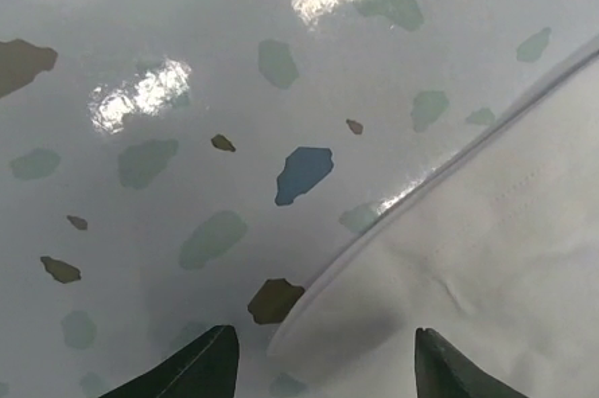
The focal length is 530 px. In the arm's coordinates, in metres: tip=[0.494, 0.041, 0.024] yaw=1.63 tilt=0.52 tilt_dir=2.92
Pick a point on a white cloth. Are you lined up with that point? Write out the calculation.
White cloth: pixel (591, 258)
Where the gripper would land: (320, 320)
Error right in the image ≈ 0.088 m
Error up in the image ≈ 0.015 m
Image right, in the arm's axes = (cos(yaw), sin(yaw)) = (cos(1.63), sin(1.63)) = (-0.059, 0.998)
Image up, in the arm's axes = (-sin(yaw), cos(yaw)) = (-0.998, -0.059)
Move = error right * image right + error up * image up = 0.088 * (-0.059, 0.998) + 0.015 * (-0.998, -0.059) = (-0.020, 0.087) m
New position = tip + move = (0.494, 0.041) + (-0.020, 0.087) = (0.474, 0.128) m
Distance to move = sqrt((-0.020)^2 + 0.087^2) = 0.089 m
Lined up (within 0.02 m)? 0.089 >= 0.02, so no
